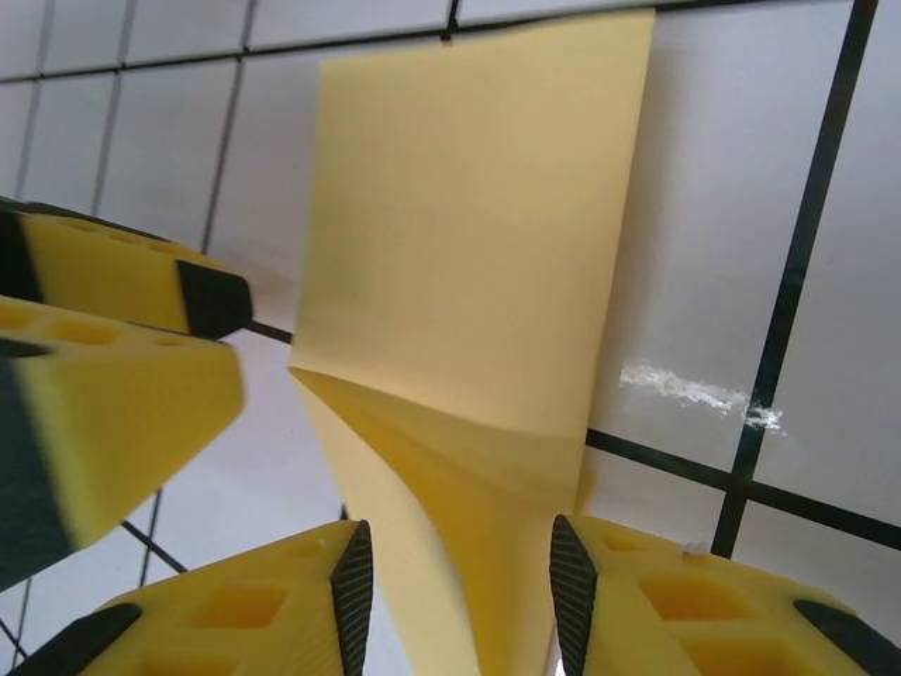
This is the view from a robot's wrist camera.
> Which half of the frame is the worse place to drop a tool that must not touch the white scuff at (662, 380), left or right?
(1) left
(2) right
2
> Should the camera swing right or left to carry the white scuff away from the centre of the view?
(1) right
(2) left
2
